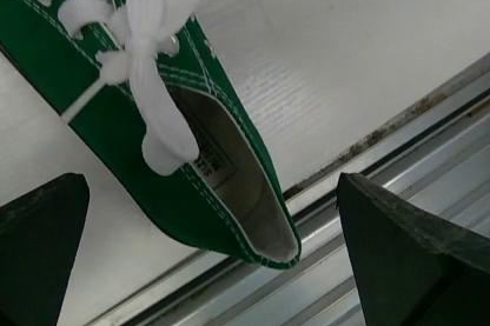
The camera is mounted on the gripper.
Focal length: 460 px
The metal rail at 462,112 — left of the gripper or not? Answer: Nope.
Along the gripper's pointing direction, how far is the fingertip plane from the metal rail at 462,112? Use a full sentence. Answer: Only counting the approach direction, the metal rail at 462,112 is forward of the fingertip plane by 0.112 meters.
